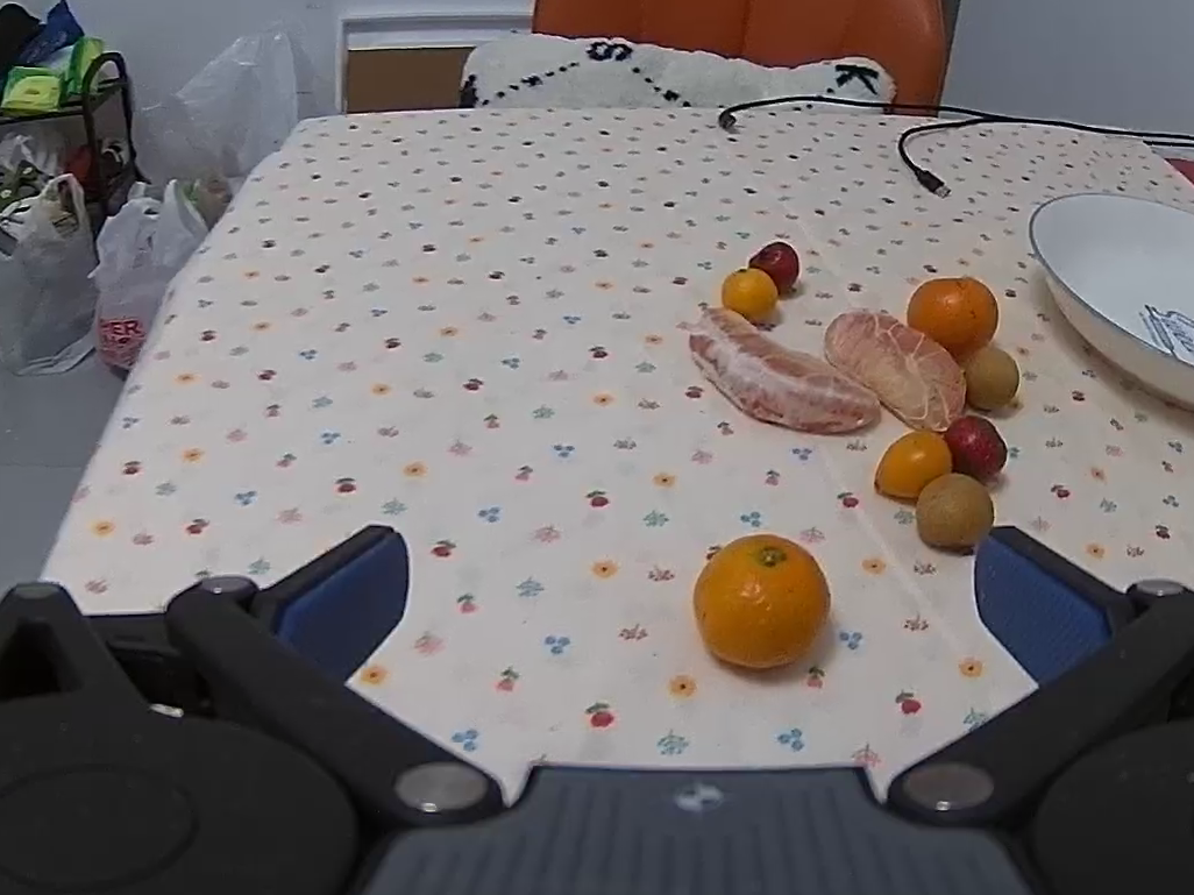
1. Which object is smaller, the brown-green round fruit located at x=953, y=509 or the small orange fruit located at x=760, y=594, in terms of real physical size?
brown-green round fruit
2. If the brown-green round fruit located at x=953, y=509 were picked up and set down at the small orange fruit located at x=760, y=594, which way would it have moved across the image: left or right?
left
